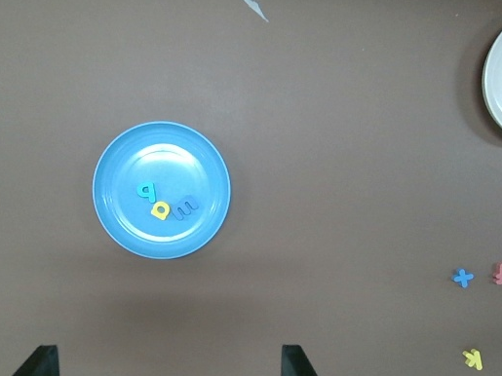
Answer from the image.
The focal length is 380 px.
**How far should you strafe to line up with the blue plate seen at (160, 182)?**
My estimate is 4.2 centimeters to the left.

**How far does the arm still need to advance before the fingertips are even with the blue plate seen at (160, 182)?**
Around 40.3 centimeters forward.

